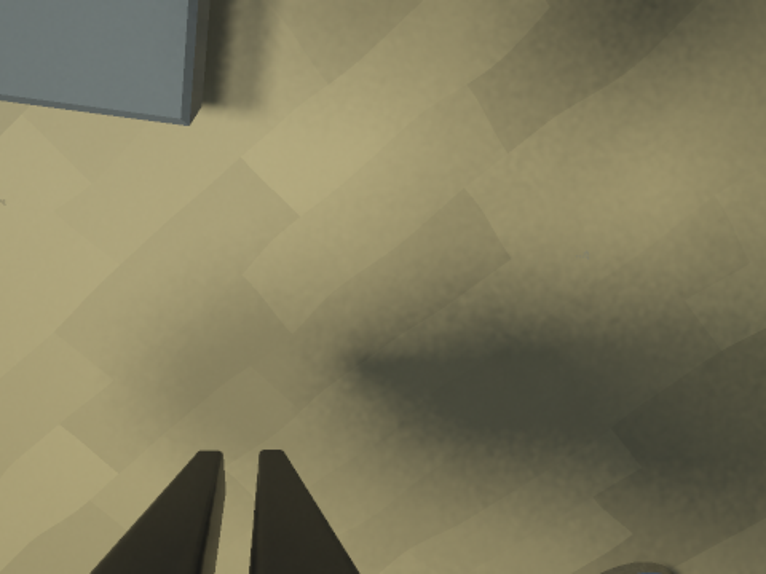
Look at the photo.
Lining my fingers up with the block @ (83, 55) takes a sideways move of 24 mm to the left.
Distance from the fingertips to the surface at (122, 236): 56 mm.
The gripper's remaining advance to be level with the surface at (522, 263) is 43 mm.
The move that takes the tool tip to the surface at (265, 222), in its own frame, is 3 mm to the right, 29 mm up and 42 mm forward.
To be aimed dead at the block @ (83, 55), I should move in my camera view up.
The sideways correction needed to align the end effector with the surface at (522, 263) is 57 mm to the right.
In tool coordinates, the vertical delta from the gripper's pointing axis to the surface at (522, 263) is 20 mm up.
